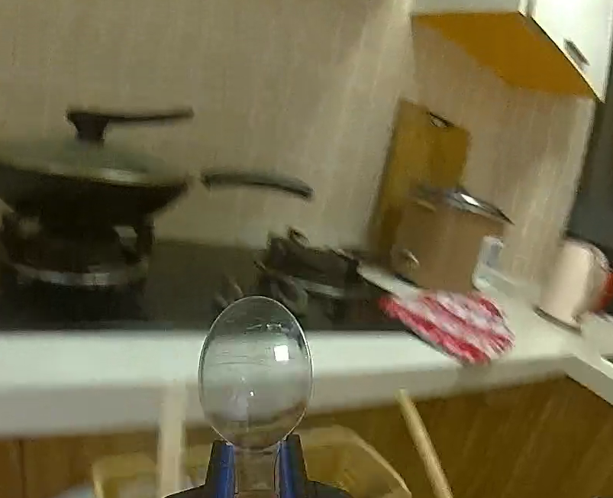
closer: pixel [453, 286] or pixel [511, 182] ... Pixel [453, 286]
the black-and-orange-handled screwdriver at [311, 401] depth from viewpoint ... Not in view
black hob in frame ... 1
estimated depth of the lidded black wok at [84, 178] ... 47.9 cm
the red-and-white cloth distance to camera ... 73.9 cm
